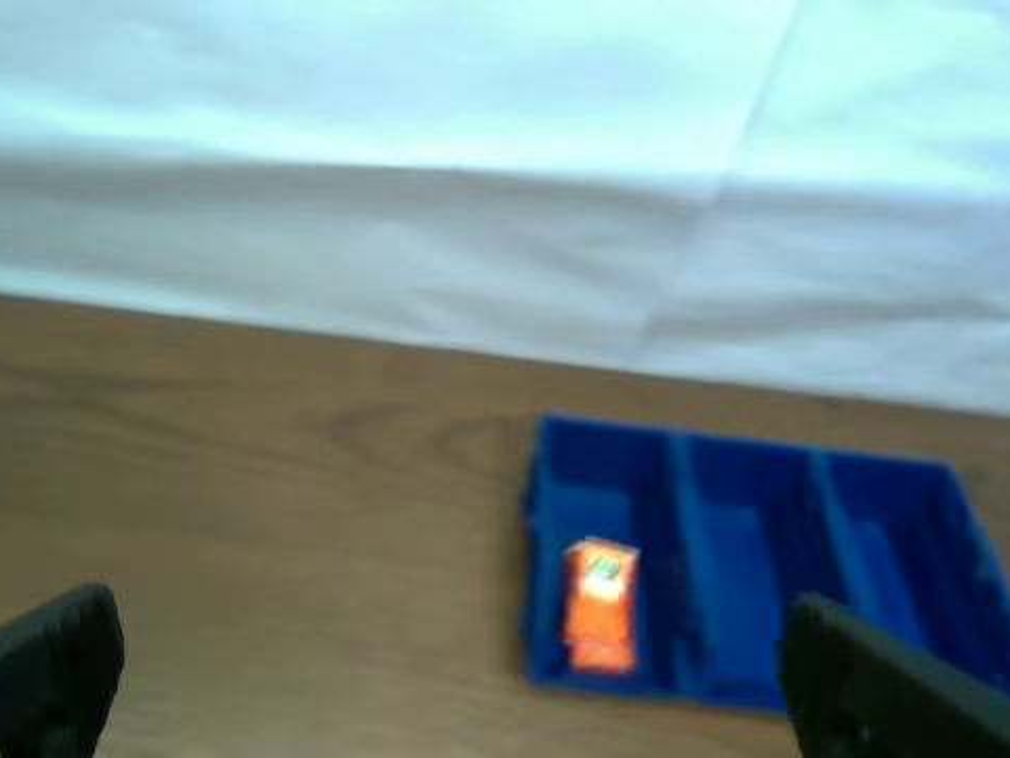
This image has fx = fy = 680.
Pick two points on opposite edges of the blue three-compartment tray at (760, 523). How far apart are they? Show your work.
Physical span ≈ 17.3 cm
Opposite edges: (773, 709), (802, 448)
Span in pixels = √((802 − 773)² + (709 − 448)²) = 263 px
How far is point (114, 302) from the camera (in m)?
0.614
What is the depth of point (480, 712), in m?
0.424
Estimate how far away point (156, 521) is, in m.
0.487
